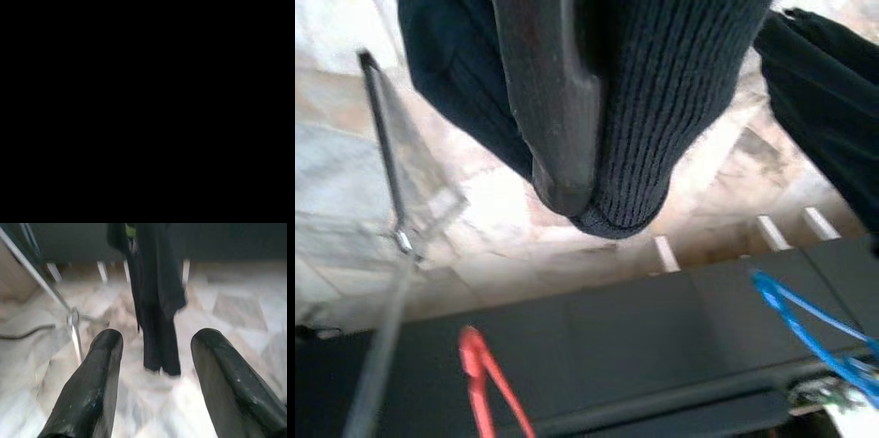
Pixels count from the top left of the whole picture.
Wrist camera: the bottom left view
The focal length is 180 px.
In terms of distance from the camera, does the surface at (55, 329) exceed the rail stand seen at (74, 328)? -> Yes.
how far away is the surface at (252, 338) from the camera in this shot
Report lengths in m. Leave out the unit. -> 0.892
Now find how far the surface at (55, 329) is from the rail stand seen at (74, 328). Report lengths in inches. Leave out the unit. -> 17.2
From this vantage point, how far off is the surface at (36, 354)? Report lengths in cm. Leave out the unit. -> 97.1
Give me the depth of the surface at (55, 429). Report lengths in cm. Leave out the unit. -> 5.1
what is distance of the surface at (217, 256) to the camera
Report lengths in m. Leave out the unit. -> 0.953
